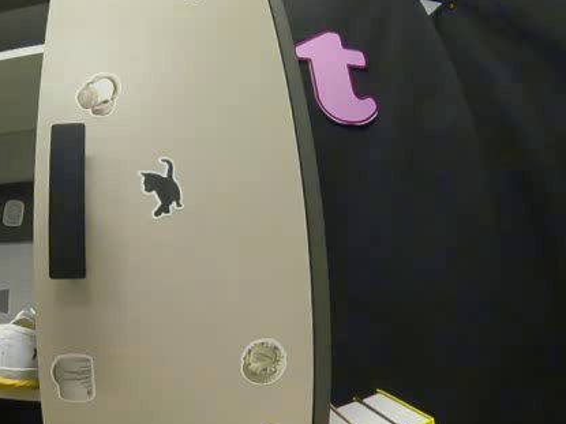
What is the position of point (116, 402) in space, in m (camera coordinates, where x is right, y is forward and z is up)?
(-0.135, 0.325, -0.190)

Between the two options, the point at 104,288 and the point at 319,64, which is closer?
the point at 104,288

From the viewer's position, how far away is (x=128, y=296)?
0.350m

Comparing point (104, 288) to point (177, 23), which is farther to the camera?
point (177, 23)

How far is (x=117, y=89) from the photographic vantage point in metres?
0.398

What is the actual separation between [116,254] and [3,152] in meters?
0.509

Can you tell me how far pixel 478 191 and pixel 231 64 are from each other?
78.0 cm

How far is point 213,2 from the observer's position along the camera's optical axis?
461mm

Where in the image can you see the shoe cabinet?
[42,143]

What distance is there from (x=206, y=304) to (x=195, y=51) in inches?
11.63

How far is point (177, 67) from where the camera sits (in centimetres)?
42.1

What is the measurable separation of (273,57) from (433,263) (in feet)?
2.206

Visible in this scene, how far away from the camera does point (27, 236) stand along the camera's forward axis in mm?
653

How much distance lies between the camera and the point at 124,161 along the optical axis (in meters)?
0.379

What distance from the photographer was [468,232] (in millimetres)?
965

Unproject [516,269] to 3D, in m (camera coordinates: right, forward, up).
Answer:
(0.558, 0.913, -0.135)

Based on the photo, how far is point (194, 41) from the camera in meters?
0.437

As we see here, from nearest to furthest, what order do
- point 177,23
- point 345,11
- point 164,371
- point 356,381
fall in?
1. point 164,371
2. point 177,23
3. point 356,381
4. point 345,11
